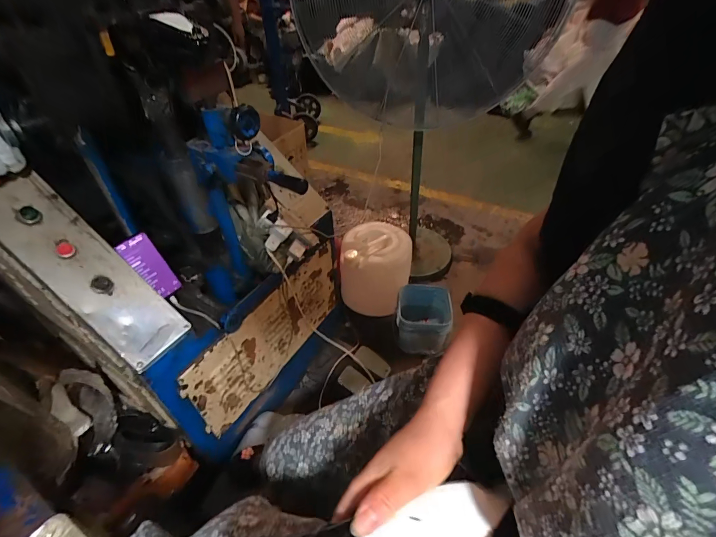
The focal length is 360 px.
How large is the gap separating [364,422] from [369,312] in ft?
3.62

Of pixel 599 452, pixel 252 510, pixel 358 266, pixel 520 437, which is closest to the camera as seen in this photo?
pixel 599 452

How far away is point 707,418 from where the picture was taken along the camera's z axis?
14.1 cm

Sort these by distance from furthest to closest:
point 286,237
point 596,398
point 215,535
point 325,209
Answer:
point 325,209, point 286,237, point 215,535, point 596,398

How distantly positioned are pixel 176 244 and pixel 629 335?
108.0 centimetres

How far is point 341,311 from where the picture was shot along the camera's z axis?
1.52 metres

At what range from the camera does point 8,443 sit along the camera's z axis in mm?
627

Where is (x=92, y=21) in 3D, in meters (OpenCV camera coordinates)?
(-0.400, -0.372, 0.538)

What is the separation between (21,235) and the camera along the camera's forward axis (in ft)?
2.13

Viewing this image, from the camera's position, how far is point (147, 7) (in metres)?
0.58

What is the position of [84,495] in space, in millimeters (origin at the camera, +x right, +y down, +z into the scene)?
(-625, 519, 814)

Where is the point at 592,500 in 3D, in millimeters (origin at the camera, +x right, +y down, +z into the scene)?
(119, 117, 180)

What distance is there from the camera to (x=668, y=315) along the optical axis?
180mm

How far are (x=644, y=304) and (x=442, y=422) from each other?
190 mm

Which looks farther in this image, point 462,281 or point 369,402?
point 462,281

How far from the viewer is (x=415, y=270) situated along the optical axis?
1820 mm

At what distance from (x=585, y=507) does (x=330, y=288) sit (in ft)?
3.53

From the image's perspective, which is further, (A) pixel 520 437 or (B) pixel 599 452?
(A) pixel 520 437

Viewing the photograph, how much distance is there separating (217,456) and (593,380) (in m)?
1.05

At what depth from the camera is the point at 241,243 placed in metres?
0.98

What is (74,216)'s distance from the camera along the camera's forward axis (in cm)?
70.7

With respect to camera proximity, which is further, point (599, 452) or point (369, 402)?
point (369, 402)

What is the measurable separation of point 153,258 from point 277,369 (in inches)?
19.49
